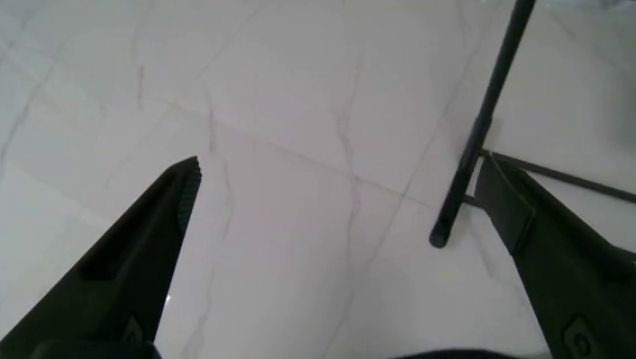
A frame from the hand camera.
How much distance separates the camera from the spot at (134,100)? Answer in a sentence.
Looking through the camera, the spot at (134,100) is about 1.209 meters away.
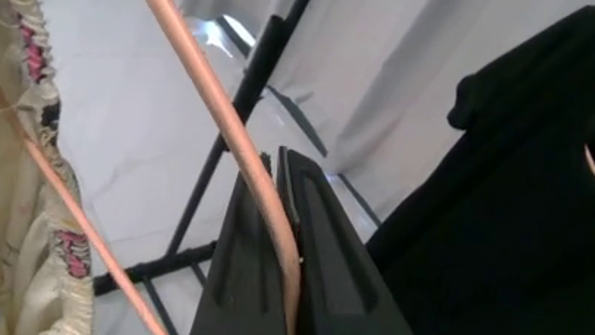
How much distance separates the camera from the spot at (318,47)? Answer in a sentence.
Looking through the camera, the spot at (318,47) is about 1.874 meters away.
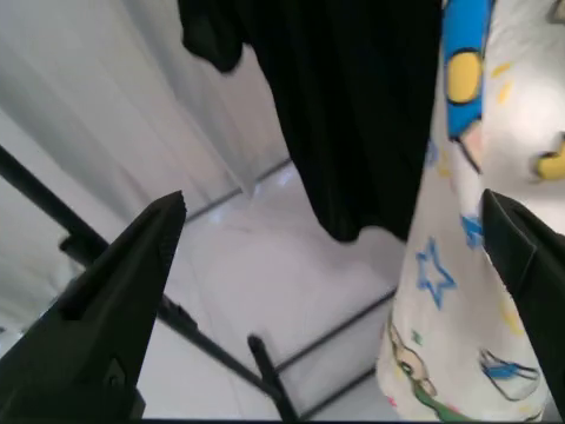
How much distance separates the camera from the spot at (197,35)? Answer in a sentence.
Looking through the camera, the spot at (197,35) is about 0.541 meters away.
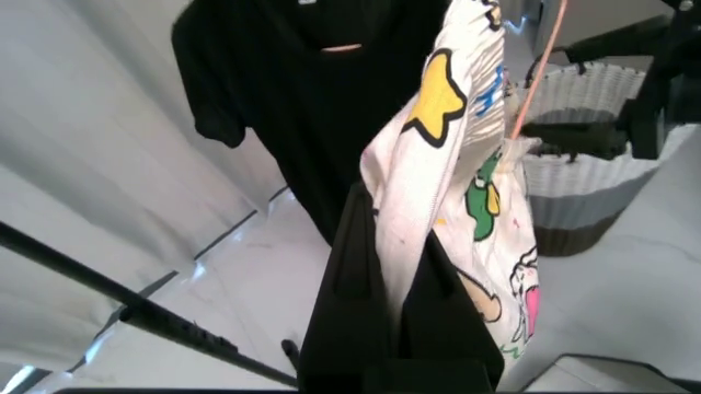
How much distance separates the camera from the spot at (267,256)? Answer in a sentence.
Looking through the camera, the spot at (267,256) is about 1.462 meters away.
